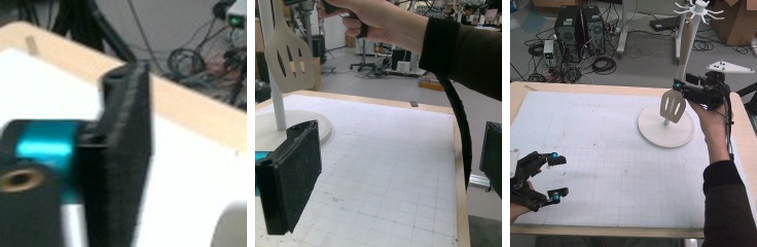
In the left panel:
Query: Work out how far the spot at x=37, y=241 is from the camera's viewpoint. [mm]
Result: Approximately 60 millimeters.
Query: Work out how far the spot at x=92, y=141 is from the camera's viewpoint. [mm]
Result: Approximately 78 millimeters.
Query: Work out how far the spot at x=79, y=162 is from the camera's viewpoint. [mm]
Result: Approximately 78 millimeters.
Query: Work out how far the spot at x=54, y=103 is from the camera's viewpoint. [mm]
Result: Approximately 556 millimeters.
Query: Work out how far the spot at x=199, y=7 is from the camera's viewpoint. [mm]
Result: Approximately 2086 millimeters.
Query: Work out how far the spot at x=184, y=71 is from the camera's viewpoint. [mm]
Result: Approximately 1704 millimeters.
